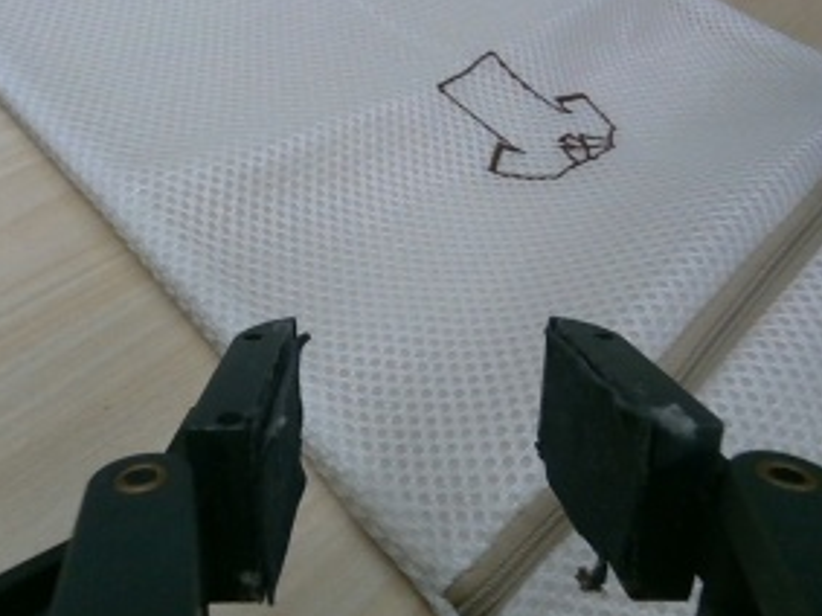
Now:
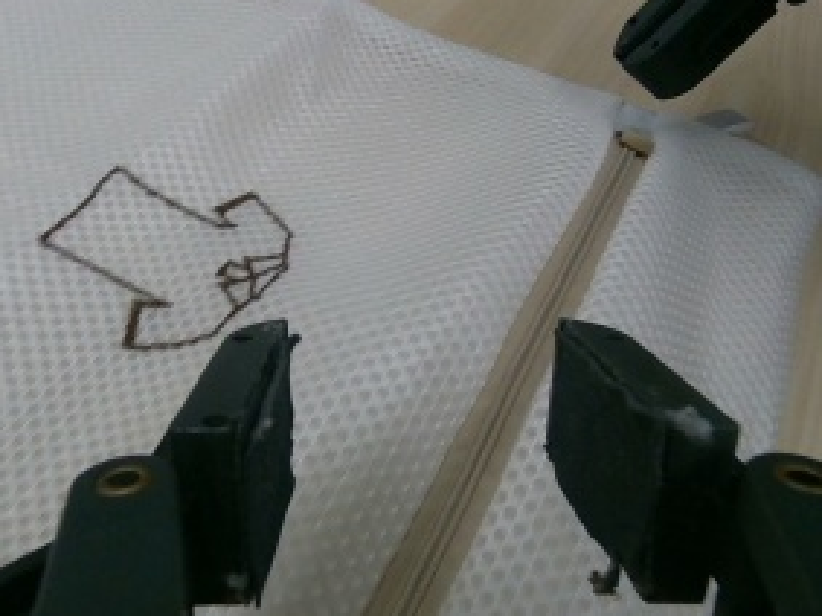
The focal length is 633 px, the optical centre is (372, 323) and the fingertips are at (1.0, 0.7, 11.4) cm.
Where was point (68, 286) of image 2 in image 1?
[455, 121]
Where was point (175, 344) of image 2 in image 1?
[527, 177]
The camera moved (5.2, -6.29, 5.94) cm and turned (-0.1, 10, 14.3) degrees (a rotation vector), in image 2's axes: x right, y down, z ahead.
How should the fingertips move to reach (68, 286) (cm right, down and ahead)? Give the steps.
Same point in image 1: (455, 121)
Lens distortion: small
Corrected for the turn = (455, 121) rotated by (0.1, -10, -14.3) degrees = (293, 119)
Disparity in x = 293 - 68 = 225 px
Pixels from centre = 293 - 372 = -79 px
Depth = (focal length * move right - pixels from centre * move ahead) / disparity = (633 * 5.2 - (-79) * 5.94) / 225 = (3291.6 - (-469.26)) / 225 = 3760.86 / 225 = 16.7 cm
Right of the camera = (x - centre x) * depth / focal length = (68 - 372) * 16.7 / 633 = -8.0 cm
Down from the camera = (y - centre y) * depth / focal length = (286 - 323) * 16.7 / 633 = -1.0 cm
Offset = (right, down, depth) - fingertips = (-8.0, -1.0, 16.7) - (1.0, 0.7, 11.4) = (-9.0, -1.7, 5.3) cm
Is that point where the fingertips would close? no
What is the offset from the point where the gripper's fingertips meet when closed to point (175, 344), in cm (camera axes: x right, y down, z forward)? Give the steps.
Same point in image 1: (527, 177)
Lens distortion: small
Corrected for the turn = (527, 177) rotated by (0.1, -10, -14.3) degrees = (375, 160)
Disparity in x = 375 - 175 = 200 px
Pixels from centre = 375 - 372 = 3 px
Depth = (focal length * move right - pixels from centre * move ahead) / disparity = (633 * 5.2 - 3 * 5.94) / 200 = (3291.6 - 17.82) / 200 = 3273.78 / 200 = 16.4 cm
Right of the camera = (x - centre x) * depth / focal length = (175 - 372) * 16.4 / 633 = -5.1 cm
Down from the camera = (y - centre y) * depth / focal length = (344 - 323) * 16.4 / 633 = 0.5 cm
Offset = (right, down, depth) - fingertips = (-5.1, 0.5, 16.4) - (1.0, 0.7, 11.4) = (-6.1, -0.2, 5.0) cm
Is that point where the fingertips would close? no
